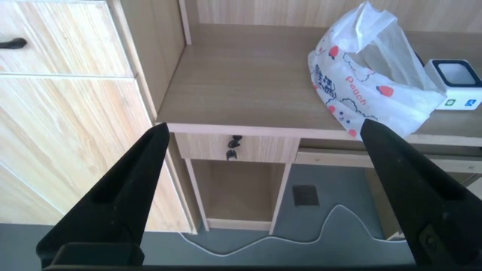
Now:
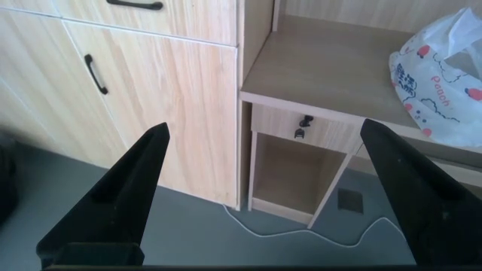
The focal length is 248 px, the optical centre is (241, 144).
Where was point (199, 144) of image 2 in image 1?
hidden
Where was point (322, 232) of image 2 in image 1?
[284, 234]
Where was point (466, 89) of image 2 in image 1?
[377, 86]
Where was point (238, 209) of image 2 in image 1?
[195, 233]
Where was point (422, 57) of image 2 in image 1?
[333, 58]
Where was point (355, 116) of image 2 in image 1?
[283, 128]
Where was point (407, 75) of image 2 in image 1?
[325, 77]
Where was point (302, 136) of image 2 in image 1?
[235, 156]
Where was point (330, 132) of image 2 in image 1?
[262, 146]
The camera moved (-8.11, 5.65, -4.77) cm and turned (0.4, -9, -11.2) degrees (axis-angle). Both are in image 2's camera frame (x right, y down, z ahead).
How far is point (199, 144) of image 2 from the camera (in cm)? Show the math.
Same point in image 1: hidden, so can't triangulate
Depth by eye ≈ 76.1 cm
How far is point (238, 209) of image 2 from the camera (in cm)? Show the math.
Same point in image 1: (195, 233)
Lens distortion: small
Corrected for the turn = (195, 233) rotated by (-0.4, 9, 11.2) degrees = (218, 226)
Parallax in x = 218 - 238 = -20 px
Pixels from centre = 218 - 241 = -23 px
Depth = (focal length · move right - pixels from centre · move ahead) / parallax = (248 · (-8.11) - (-23) · (-4.77)) / (-20) = (-2011.28 - 109.71) / (-20) = -2120.99 / (-20) = 106.0 cm
